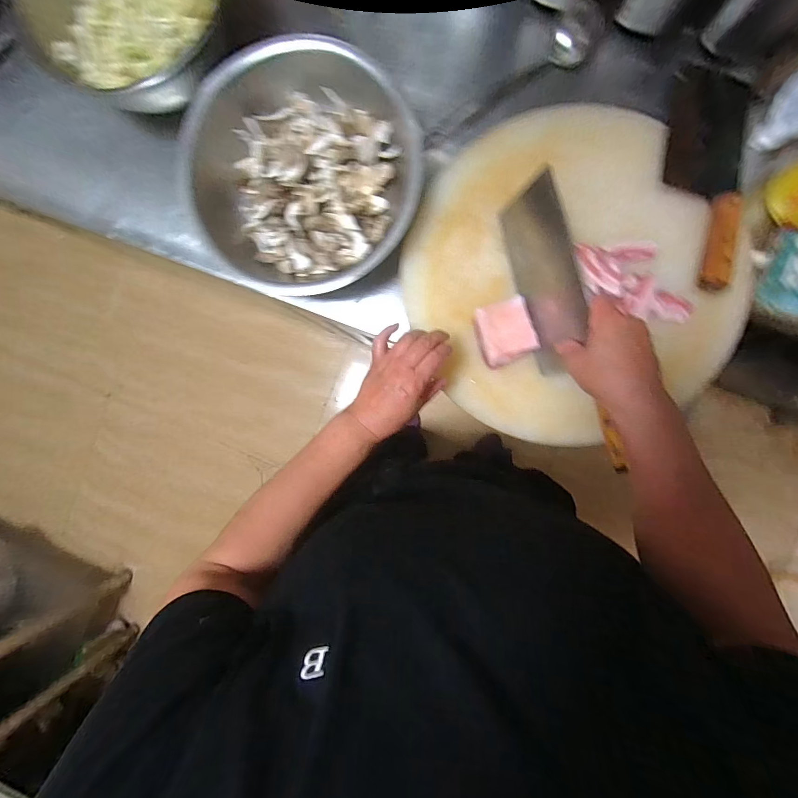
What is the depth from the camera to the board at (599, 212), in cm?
45.5
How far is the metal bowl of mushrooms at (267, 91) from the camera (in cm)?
47.9
